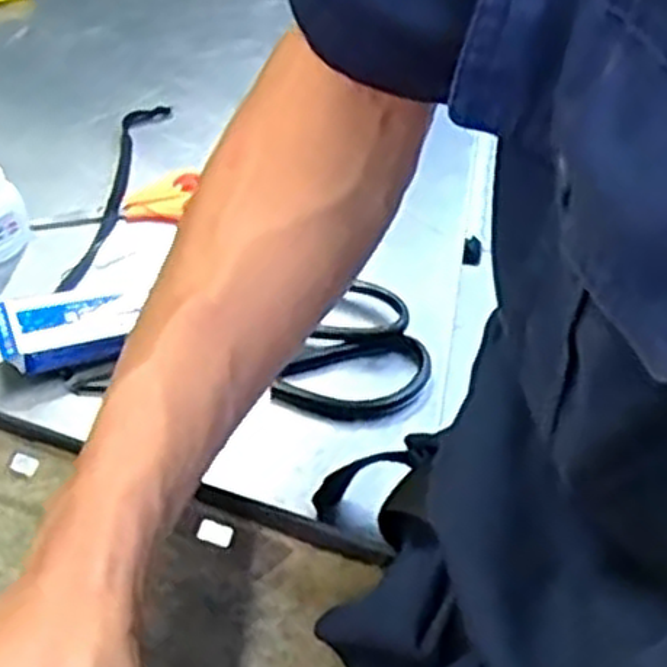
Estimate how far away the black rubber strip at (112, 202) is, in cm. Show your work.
Edge pixels: (151, 107), (60, 292)
Real size ≈ 14.9 cm
Size in the image = sqrt((151 - 60)^2 + (292 - 107)^2) = 206 px
Focal length ≈ 950 px
Depth = focal length * real size / size in the image = 950 * 14.9 / 206 = 68.7 cm
